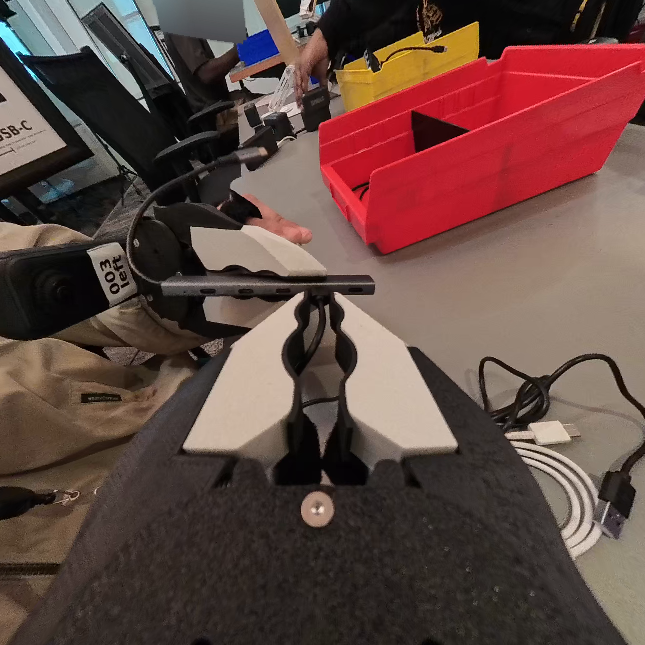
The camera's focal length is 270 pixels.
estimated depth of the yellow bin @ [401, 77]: 63.4 cm
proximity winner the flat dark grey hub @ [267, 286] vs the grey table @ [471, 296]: the flat dark grey hub
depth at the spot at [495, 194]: 29.5 cm
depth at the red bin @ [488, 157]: 25.9 cm
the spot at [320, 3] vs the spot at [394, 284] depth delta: 243.3 cm
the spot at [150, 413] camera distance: 28.4 cm
